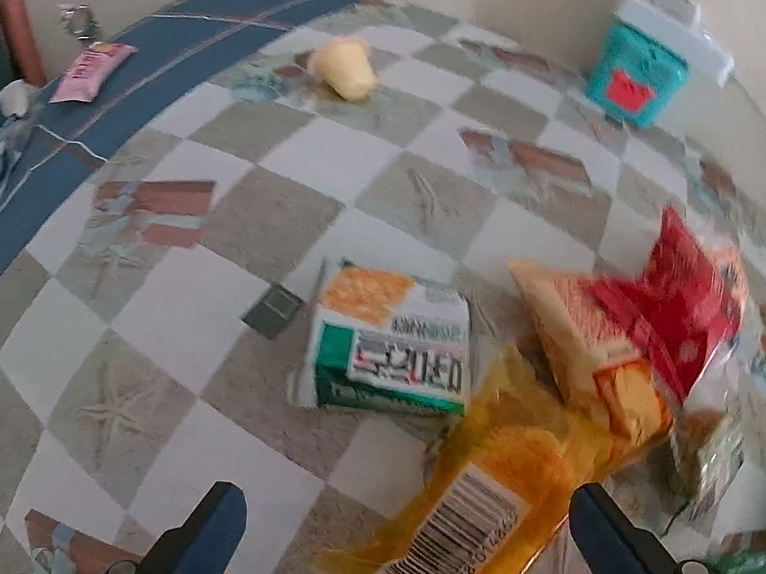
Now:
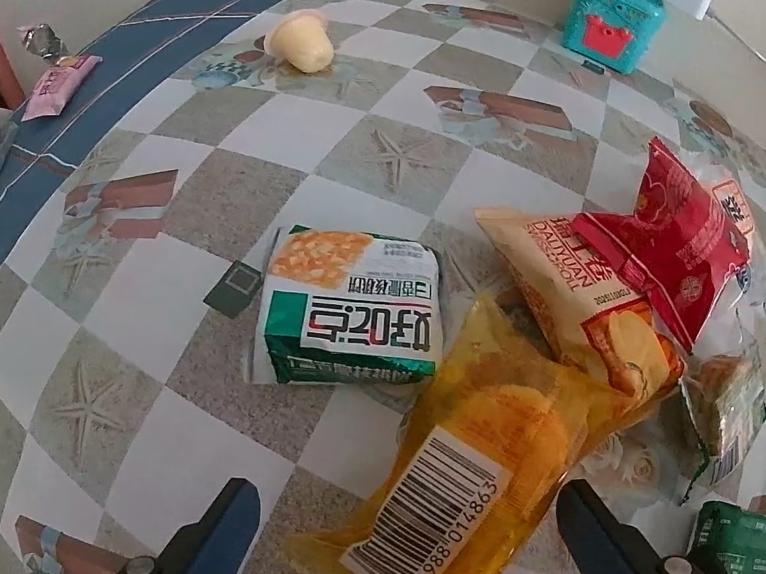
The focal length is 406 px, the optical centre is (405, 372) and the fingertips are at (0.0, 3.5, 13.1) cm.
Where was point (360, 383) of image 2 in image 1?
[391, 413]
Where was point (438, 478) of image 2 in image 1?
[469, 507]
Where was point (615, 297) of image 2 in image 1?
[623, 354]
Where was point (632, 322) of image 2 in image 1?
[635, 377]
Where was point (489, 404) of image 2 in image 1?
[515, 446]
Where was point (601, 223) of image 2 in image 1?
[617, 287]
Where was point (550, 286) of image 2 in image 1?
[569, 339]
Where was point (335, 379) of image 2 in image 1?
[370, 407]
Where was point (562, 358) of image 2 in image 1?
[570, 402]
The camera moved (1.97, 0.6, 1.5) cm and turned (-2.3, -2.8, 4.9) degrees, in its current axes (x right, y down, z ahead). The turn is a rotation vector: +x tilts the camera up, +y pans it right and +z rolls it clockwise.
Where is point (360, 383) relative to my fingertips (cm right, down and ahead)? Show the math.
In image 1: (391, 413)
Lens distortion: small
With the camera's turn undone = (391, 413) rotated by (2.3, 2.8, -4.9) degrees = (414, 397)
Shift in x = 414 - 360 = 54 px
Pixels from centre = 414 - 405 = 9 px
Depth = (focal length · move right - pixels from centre · move ahead) / shift = (406 · 1.97 - 9 · 1.5) / 54 = (799.82 - 13.5) / 54 = 786.32 / 54 = 14.6 cm
Right of the camera = (x - centre x) · depth / focal length = (360 - 405) · 14.6 / 406 = -1.6 cm
Down from the camera = (y - centre y) · depth / focal length = (383 - 372) · 14.6 / 406 = 0.4 cm
From the fingertips = (right, down, depth) - fingertips = (-1.6, 0.4, 14.6) - (0.0, 3.5, 13.1) = (-1.6, -3.1, 1.5) cm
Between the fingers? no
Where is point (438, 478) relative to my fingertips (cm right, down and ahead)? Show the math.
In image 1: (469, 507)
Lens distortion: small
With the camera's turn undone = (469, 507) rotated by (2.3, 2.8, -4.9) degrees = (499, 484)
Shift in x = 499 - 438 = 61 px
Pixels from centre = 499 - 405 = 94 px
Depth = (focal length · move right - pixels from centre · move ahead) / shift = (406 · 1.97 - 94 · 1.5) / 61 = (799.82 - 141) / 61 = 658.82 / 61 = 10.8 cm
Right of the camera = (x - centre x) · depth / focal length = (438 - 405) · 10.8 / 406 = 0.9 cm
Down from the camera = (y - centre y) · depth / focal length = (478 - 372) · 10.8 / 406 = 2.8 cm
From the fingertips = (right, down, depth) - fingertips = (0.9, 2.8, 10.8) - (0.0, 3.5, 13.1) = (0.9, -0.7, -2.3) cm
Between the fingers? maybe
